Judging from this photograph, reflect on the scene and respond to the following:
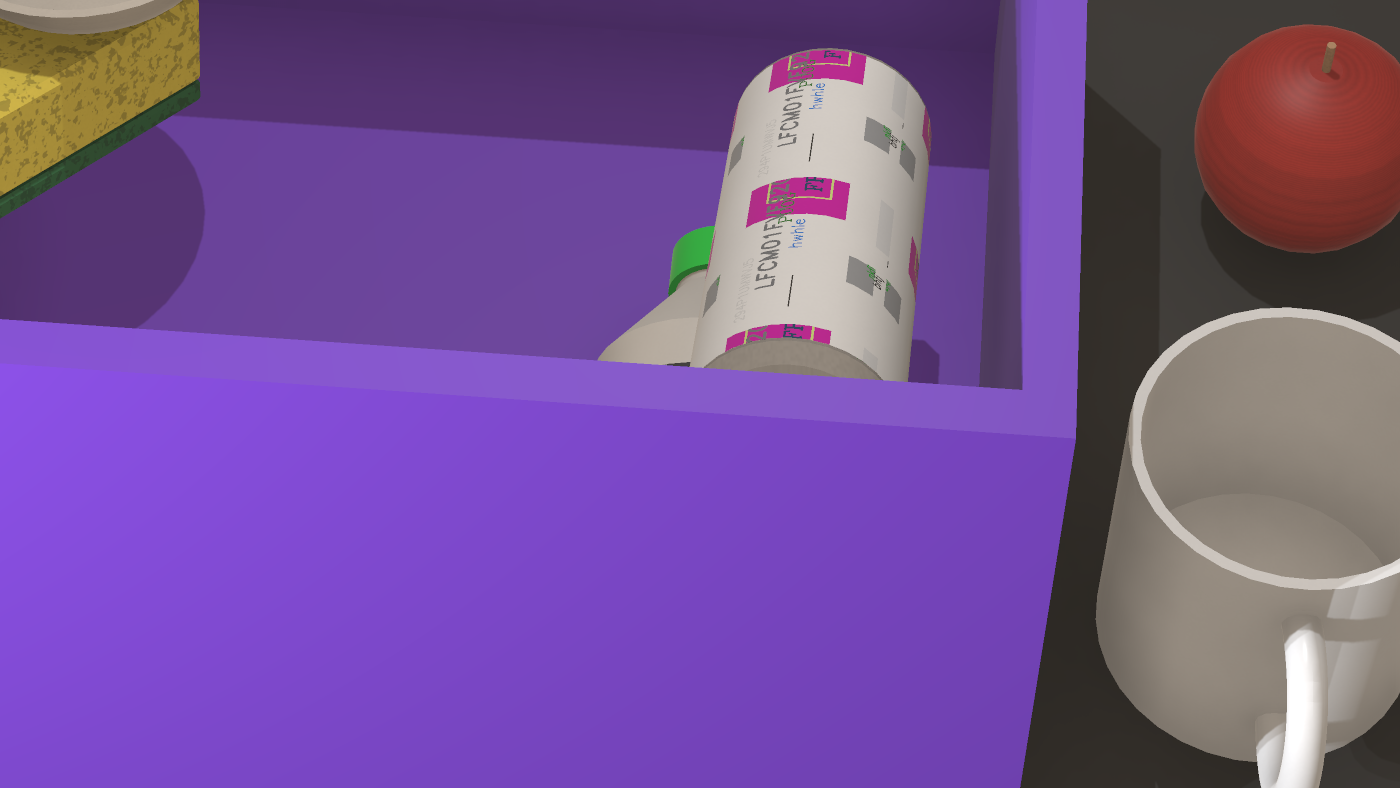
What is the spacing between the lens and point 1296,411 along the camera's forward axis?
34.66 inches

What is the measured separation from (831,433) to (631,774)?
0.502 feet

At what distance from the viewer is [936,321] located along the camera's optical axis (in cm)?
94.9

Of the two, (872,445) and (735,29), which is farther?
(735,29)

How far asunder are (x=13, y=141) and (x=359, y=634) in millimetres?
203

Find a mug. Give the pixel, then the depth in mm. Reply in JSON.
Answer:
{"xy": [1272, 496], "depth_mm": 913}

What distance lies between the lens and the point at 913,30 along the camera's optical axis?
1001 millimetres

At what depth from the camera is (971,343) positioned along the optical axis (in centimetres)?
94.5

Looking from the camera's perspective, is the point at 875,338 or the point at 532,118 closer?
the point at 875,338

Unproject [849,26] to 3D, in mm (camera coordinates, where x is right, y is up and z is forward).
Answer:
(45, 110, 1002)

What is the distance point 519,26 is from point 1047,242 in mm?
355

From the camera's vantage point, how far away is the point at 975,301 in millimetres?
953

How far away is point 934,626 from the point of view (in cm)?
72.5

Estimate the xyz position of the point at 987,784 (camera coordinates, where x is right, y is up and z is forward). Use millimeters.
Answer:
(67, -91, 780)

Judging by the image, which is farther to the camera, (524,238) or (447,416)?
(524,238)

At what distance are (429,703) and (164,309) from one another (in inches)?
8.77

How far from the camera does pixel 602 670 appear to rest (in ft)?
2.468

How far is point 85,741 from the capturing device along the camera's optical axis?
80.1 cm
